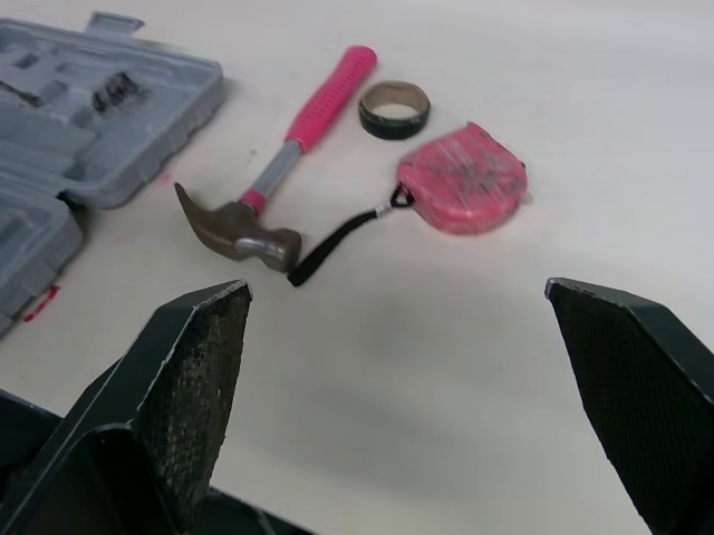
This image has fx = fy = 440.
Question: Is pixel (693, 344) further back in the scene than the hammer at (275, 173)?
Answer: Nope

